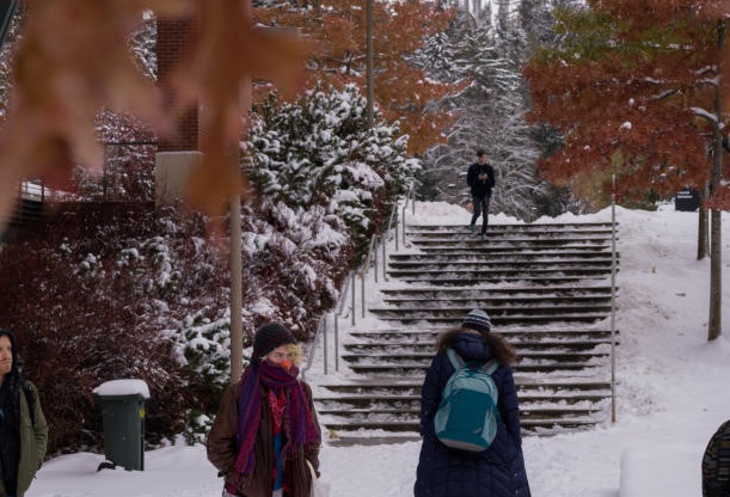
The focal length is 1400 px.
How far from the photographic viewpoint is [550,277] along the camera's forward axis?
24.7 meters

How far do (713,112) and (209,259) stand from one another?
7901 mm

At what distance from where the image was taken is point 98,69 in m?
1.26

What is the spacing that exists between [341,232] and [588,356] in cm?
456

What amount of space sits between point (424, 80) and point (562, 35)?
965cm

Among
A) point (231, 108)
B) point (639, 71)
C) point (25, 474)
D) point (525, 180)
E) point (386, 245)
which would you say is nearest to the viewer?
point (231, 108)

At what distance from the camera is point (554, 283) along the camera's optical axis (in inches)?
961

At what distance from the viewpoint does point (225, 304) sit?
1987cm

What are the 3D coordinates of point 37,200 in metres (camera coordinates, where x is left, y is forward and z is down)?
(5.56, 23.60, -0.82)

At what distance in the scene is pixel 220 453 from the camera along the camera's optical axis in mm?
7797

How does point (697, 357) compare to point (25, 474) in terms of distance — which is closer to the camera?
point (25, 474)

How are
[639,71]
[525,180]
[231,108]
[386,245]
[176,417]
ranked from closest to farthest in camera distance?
[231,108]
[176,417]
[639,71]
[386,245]
[525,180]

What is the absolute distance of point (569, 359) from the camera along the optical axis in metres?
21.0

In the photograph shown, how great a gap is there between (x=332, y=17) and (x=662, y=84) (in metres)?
11.1

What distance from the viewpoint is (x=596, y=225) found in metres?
27.9

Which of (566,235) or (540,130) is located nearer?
(566,235)

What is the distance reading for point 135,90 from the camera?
1251 millimetres

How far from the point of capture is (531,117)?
22.6 metres

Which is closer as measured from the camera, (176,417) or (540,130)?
(176,417)

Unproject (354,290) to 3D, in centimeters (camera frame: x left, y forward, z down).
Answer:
(17, 2241, 68)

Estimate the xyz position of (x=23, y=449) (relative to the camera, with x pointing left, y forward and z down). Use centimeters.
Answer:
(188, 768, 111)

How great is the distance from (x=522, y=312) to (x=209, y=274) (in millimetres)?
5584

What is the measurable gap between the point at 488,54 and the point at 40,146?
72375 millimetres
